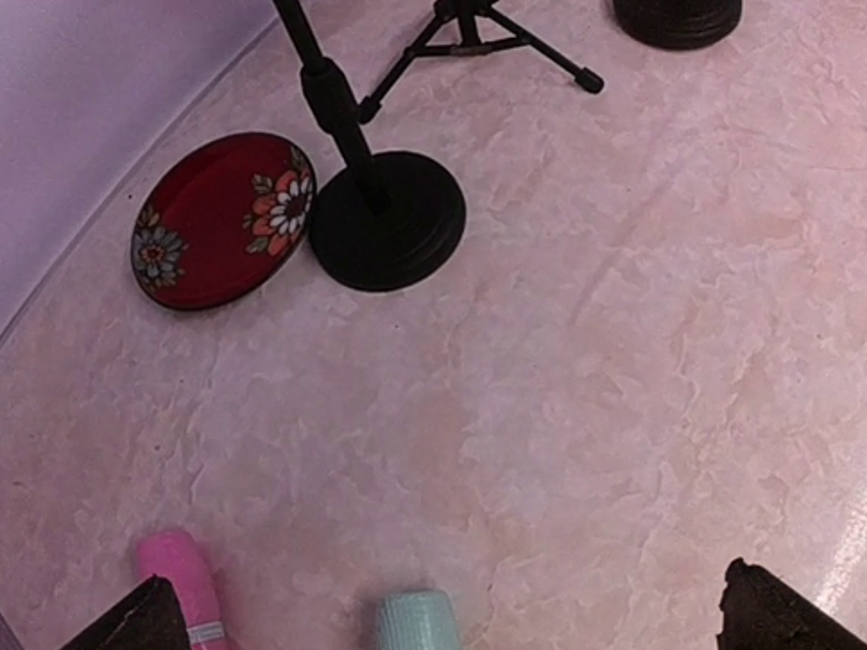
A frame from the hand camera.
[request] What's the left-right separation from the fingertips to the red flowered plate at <223, 221>? A rough figure will do.
[reply] 17 centimeters to the left
[request] From what the wrist cam shows, up or down to be dead-on the black stand at <466, 0>?
[reply] Up
[request] left or right of the jaws: the black stand at <466, 0>
[reply] Right
